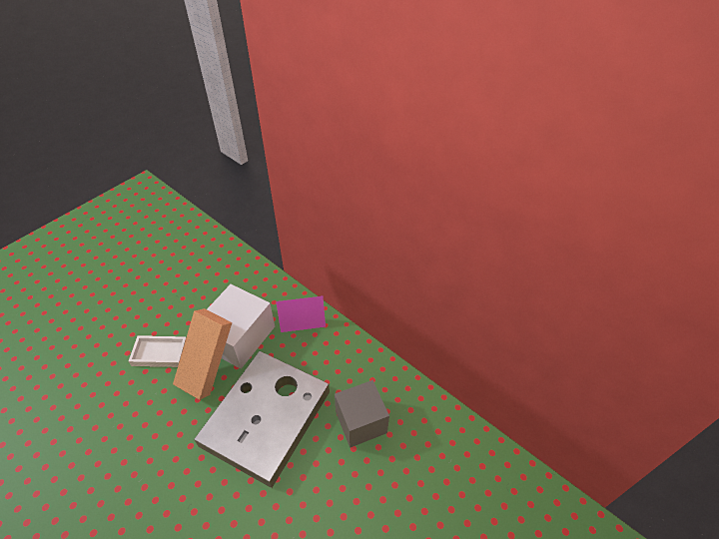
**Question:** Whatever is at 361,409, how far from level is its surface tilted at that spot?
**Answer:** 0 deg

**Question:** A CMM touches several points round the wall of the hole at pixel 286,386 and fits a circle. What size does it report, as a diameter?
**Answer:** 3 centimetres

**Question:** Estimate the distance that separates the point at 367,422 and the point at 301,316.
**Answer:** 21 centimetres

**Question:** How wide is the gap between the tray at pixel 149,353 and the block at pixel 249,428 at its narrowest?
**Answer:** 10 centimetres

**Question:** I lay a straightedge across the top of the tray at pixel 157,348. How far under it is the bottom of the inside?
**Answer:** 1 centimetre

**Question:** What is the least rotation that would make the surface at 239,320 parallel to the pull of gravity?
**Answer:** 90 deg

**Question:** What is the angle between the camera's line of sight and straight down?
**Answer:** 40 deg

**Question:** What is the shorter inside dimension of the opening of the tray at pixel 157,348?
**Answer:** 4 centimetres

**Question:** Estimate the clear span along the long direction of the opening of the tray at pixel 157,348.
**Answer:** 7 centimetres

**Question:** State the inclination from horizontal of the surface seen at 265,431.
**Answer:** 0 deg

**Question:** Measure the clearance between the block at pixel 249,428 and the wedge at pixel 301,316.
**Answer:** 5 centimetres

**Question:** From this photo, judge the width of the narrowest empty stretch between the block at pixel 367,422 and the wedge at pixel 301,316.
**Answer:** 14 centimetres

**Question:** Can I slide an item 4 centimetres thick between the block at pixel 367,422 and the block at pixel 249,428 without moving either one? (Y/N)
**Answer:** N

